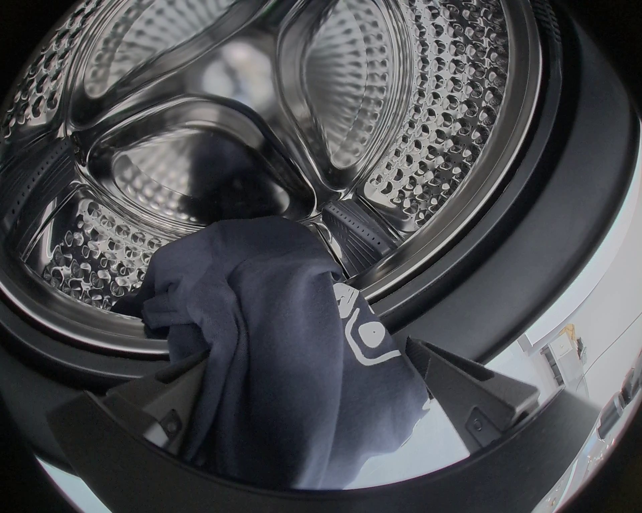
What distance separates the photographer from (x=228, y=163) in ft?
0.71

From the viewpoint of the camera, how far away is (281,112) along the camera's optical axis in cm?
17.4

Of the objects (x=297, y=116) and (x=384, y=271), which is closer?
(x=384, y=271)

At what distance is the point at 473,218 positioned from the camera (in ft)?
0.29

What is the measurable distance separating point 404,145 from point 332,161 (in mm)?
121

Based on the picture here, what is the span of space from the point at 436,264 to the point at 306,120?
23.3cm

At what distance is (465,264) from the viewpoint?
0.299ft

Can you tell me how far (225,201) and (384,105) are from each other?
307 mm

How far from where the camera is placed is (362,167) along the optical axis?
295 mm

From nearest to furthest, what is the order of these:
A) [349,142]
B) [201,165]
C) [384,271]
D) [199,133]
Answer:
[384,271] < [199,133] < [201,165] < [349,142]

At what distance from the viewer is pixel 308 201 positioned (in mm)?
310

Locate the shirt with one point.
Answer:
(281, 348)

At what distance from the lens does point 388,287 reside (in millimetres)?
115

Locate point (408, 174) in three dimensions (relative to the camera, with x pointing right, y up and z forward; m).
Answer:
(0.137, 0.128, 0.240)

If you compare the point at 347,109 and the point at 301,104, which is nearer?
the point at 301,104

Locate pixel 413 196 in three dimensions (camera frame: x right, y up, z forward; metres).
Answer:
(0.143, 0.092, 0.240)

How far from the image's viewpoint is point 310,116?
0.20m

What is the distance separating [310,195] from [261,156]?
4.24 inches
